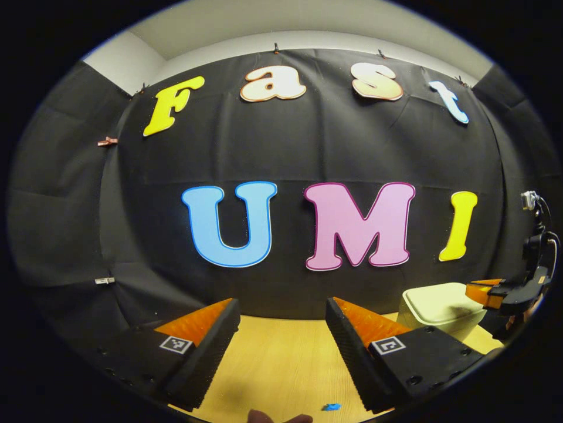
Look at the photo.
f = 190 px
Query: What's the z-distance of the wooden table at x=280, y=358 from the camera?
Options: 9.9 centimeters | 16.0 centimeters | 41.9 centimeters | 25.9 centimeters
Result: 41.9 centimeters
Query: How far back from the lens is the point at x=145, y=234?
Options: 61.0 centimeters | 105.2 centimeters | 35.3 centimeters
Result: 61.0 centimeters
Query: Looking at this photo, what's the depth of the point at x=143, y=147?
Options: 231.3 centimeters | 62.0 centimeters | 446.6 centimeters | 119.7 centimeters
Result: 62.0 centimeters
Query: Please report the distance between the lens and the point at x=368, y=111.
Options: 23.9 centimeters | 50.7 centimeters
Result: 50.7 centimeters
Query: What's the 3D distance the wooden table at x=280, y=358 to the point at x=251, y=143?
Options: 43.8 centimeters | 79.6 centimeters
Result: 79.6 centimeters
Query: How far is it from the point at x=143, y=147 over to the point at x=138, y=196?
Options: 108.4 centimeters | 52.0 centimeters | 225.7 centimeters | 25.0 centimeters
Result: 25.0 centimeters
